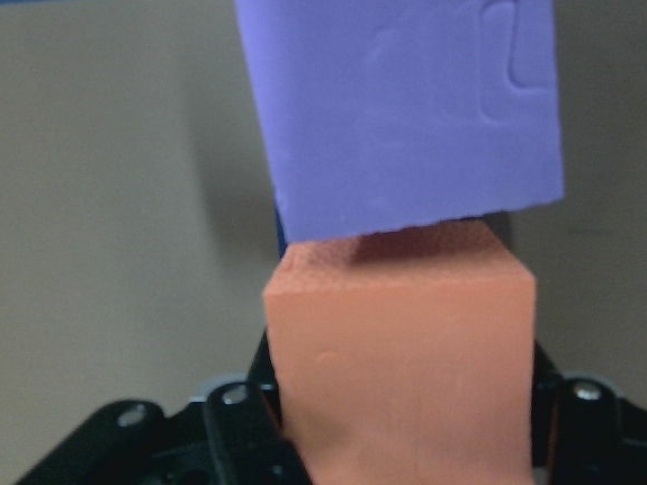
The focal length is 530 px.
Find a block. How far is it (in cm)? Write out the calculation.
Location: (402, 330)
Endpoints: (271, 353), (531, 353)
Apparent size = 531 - 271 = 260 px
Real size ≈ 5.5 cm
Depth = focal length · real size / apparent size = 530 · 5.5 / 260 = 11.2 cm
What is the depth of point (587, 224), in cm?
16.8
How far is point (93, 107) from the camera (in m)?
0.165
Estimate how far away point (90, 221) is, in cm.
17.5
